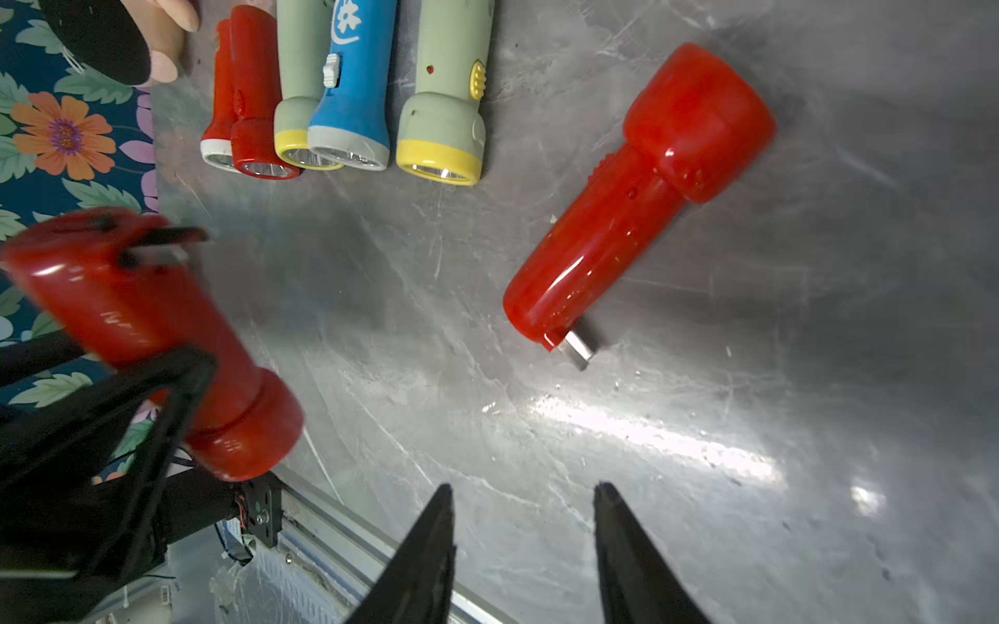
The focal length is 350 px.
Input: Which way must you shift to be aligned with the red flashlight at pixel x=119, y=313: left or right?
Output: For the red flashlight at pixel x=119, y=313, it's left.
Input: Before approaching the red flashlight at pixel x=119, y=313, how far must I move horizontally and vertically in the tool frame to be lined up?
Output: The gripper should go 0.141 m left and 0.030 m up.
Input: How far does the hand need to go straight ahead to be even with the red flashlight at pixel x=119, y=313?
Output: Something like 0.045 m.
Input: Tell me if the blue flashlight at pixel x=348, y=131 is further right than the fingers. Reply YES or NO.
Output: NO
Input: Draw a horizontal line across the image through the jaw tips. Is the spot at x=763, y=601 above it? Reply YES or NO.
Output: NO.
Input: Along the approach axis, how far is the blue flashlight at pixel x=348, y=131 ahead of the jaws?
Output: It's 0.174 m.
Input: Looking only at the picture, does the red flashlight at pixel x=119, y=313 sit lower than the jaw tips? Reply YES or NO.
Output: NO.
